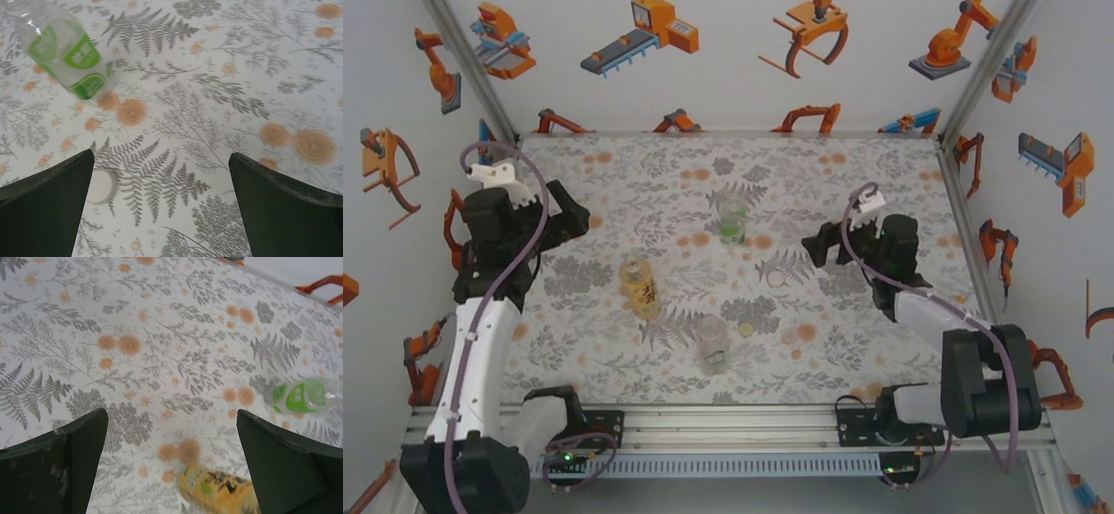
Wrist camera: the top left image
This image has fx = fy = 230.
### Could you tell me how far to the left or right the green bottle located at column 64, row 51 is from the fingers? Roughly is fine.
0.10 m to the left.

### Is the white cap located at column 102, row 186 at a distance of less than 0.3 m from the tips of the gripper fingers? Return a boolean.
True

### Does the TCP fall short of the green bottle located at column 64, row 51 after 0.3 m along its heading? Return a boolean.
False

